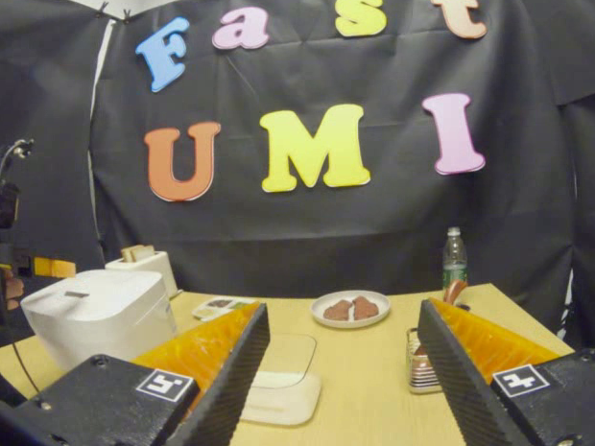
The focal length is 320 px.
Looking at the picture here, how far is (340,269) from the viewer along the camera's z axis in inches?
38.12

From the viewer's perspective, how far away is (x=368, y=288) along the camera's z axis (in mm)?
957

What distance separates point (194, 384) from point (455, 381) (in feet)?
0.29

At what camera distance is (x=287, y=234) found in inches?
39.10

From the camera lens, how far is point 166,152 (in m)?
1.00

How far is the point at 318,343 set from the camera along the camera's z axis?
602 mm

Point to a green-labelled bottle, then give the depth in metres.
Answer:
(454, 258), 0.660 metres

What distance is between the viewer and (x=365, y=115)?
0.94 metres

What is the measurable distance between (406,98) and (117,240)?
117.6 centimetres

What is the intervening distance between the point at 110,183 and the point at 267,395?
96.2 centimetres

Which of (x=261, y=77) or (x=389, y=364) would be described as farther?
(x=261, y=77)

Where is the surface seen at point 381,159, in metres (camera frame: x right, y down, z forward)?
(0.265, -0.226, 0.928)

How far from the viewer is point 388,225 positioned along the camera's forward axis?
0.92m

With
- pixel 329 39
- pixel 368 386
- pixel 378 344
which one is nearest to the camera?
pixel 368 386

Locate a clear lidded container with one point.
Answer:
[283, 383]

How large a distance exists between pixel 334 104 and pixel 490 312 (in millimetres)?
860

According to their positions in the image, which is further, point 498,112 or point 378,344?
point 498,112

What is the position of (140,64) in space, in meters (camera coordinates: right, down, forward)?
(-0.667, -0.682, 0.962)

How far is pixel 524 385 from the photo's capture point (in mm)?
58
